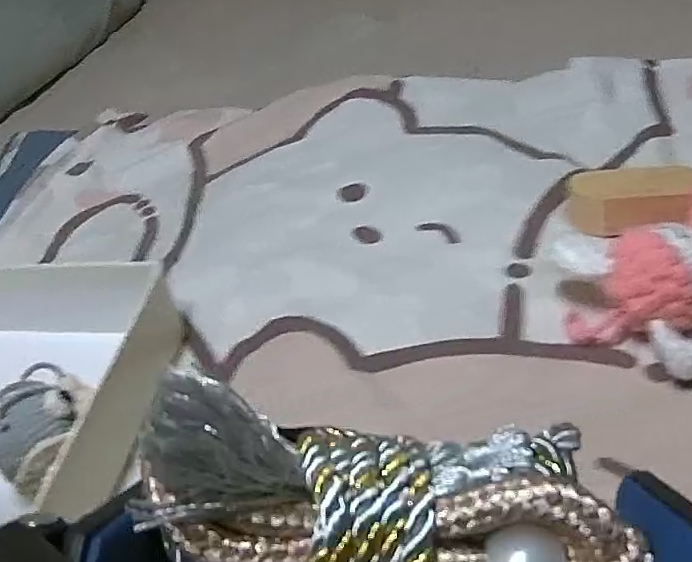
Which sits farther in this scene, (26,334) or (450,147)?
(450,147)

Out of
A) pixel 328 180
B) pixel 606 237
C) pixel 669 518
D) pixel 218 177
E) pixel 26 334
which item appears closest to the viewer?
pixel 669 518

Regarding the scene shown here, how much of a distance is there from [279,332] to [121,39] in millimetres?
685

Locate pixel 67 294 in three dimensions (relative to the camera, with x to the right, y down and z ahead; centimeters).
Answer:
(-16.5, 0.7, 42.0)

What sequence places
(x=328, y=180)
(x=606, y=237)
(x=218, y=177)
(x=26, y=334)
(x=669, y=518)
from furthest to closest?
(x=218, y=177) → (x=328, y=180) → (x=26, y=334) → (x=606, y=237) → (x=669, y=518)

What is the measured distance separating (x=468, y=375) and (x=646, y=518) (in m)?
0.228

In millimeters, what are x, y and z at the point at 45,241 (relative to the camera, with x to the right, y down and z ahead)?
(-226, -30, 528)

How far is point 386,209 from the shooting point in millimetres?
462

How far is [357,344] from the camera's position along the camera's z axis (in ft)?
1.235

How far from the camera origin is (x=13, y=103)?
2.600 feet

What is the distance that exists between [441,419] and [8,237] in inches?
14.61

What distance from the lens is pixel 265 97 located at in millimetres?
652

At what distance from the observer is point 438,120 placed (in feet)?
1.769

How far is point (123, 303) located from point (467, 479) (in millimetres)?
329

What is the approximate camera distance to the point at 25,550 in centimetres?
8.0

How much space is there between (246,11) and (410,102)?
404mm

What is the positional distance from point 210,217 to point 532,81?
0.265 metres

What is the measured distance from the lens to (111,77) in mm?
808

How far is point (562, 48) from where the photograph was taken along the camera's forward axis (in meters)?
0.618

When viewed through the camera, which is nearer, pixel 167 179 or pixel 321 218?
pixel 321 218

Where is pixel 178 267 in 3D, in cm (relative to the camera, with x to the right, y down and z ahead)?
(-10.6, -0.9, 46.2)

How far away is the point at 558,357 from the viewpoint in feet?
1.121

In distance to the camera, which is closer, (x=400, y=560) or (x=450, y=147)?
(x=400, y=560)
